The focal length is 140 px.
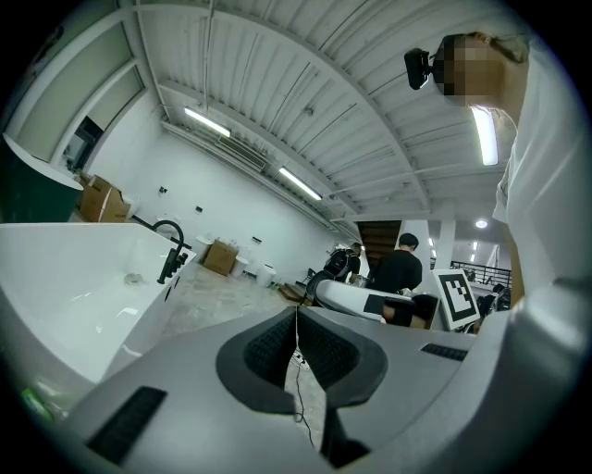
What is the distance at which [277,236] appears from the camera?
4250 mm

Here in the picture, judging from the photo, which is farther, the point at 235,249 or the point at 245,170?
the point at 245,170

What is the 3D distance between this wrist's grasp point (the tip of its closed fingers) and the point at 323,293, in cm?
5.6

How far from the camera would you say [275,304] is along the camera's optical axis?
2713 mm

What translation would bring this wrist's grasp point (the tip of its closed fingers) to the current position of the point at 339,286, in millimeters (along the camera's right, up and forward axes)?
(44, -2, 43)

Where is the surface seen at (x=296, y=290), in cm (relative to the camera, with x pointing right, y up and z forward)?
(5.1, -154.2, 402.4)

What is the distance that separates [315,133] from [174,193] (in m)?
3.621

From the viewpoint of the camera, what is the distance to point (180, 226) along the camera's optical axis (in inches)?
119.06

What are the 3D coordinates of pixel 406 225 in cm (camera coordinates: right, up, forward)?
(232.4, 27.5, 245.1)

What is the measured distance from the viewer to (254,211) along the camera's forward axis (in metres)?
3.883

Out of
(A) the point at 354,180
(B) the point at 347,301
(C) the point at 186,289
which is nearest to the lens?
(B) the point at 347,301

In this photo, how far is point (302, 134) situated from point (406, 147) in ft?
5.328

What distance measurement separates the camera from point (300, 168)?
3059 millimetres

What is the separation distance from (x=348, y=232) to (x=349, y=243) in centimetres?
117.0

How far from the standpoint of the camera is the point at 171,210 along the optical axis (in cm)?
287.9

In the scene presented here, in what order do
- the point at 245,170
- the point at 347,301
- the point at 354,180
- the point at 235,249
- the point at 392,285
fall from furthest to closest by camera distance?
1. the point at 245,170
2. the point at 235,249
3. the point at 354,180
4. the point at 392,285
5. the point at 347,301

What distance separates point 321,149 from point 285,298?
341.7 cm

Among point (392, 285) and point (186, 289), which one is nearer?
point (392, 285)

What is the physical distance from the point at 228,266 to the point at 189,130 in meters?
3.734

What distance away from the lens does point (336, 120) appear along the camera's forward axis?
5.150 feet

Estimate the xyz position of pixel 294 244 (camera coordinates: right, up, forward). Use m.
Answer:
(-0.005, -0.204, 4.519)

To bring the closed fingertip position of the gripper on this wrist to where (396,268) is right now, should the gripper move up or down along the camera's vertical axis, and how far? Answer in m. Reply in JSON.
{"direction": "down", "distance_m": 0.245}

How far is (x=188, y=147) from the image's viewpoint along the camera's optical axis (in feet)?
9.424

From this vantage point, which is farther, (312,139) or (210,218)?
(210,218)

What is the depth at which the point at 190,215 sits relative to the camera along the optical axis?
311.9 cm

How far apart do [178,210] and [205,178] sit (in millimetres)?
1108

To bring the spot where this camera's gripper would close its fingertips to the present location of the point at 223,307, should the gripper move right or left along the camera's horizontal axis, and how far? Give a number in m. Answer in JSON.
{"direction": "left", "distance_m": 0.958}
